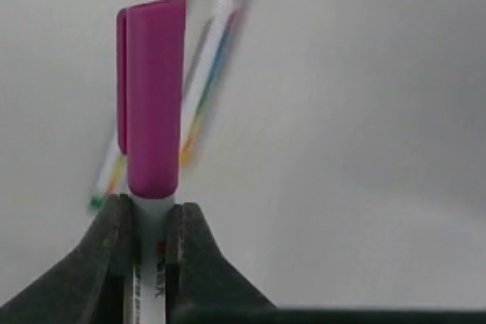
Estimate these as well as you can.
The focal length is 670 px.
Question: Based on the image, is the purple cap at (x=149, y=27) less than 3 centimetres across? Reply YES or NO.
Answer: YES.

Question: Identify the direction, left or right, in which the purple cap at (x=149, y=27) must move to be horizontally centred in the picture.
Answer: Right.

